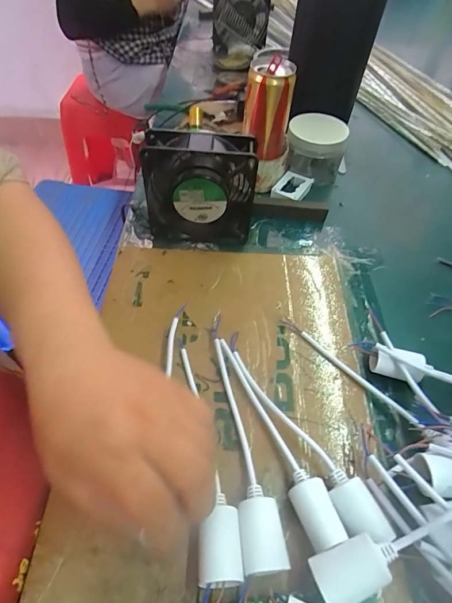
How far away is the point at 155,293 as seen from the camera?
1.324ft

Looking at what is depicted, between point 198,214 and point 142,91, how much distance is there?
2.952 ft

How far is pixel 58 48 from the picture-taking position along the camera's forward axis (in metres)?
1.45

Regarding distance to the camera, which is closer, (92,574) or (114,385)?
(114,385)

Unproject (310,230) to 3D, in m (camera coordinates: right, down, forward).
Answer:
(0.110, -0.092, 0.478)

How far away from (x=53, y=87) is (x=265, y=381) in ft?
5.71

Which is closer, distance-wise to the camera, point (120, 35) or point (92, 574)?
point (92, 574)

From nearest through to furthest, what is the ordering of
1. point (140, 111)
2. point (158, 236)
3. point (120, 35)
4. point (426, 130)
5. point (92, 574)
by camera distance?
point (92, 574)
point (158, 236)
point (426, 130)
point (120, 35)
point (140, 111)

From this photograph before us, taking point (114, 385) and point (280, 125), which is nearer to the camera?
point (114, 385)

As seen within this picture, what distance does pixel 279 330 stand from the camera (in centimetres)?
38.0

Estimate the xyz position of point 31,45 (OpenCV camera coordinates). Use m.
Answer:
(-0.786, -1.033, 1.486)

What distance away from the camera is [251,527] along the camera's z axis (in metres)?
0.25

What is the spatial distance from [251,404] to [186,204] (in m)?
0.23

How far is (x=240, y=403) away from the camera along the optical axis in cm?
32.9

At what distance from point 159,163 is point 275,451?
0.29m

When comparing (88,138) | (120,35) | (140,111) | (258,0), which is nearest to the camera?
(258,0)

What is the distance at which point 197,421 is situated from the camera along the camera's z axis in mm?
227

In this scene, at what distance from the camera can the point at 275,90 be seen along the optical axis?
0.43 metres

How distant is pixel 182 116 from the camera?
1.982 feet

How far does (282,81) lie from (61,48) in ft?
4.78

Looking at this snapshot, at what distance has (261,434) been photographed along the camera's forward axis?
0.31 metres

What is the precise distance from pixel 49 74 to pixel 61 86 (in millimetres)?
57

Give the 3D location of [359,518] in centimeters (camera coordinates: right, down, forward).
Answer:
(9.3, 15.2, 25.8)
